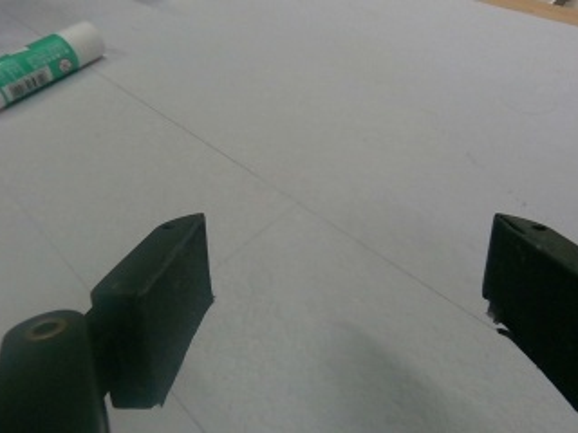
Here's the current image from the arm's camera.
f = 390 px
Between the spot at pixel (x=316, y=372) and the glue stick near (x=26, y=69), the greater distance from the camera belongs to the glue stick near (x=26, y=69).
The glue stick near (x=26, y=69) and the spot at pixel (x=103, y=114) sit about 6.0cm from each other.
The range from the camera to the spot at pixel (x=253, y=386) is 13.4cm.
